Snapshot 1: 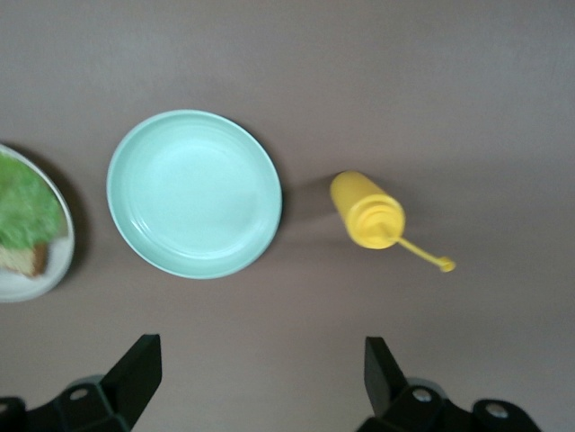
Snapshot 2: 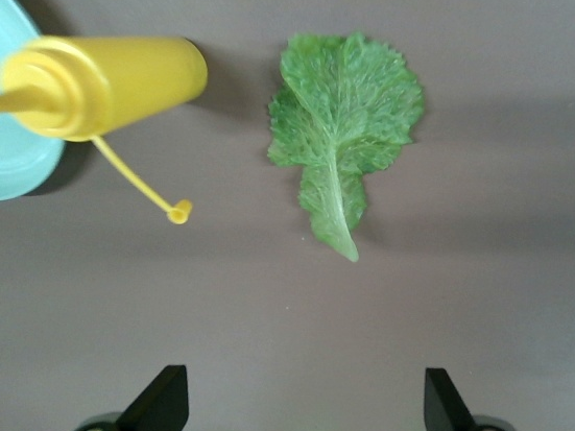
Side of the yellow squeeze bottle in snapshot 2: left.
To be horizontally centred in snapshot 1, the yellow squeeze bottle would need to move left.
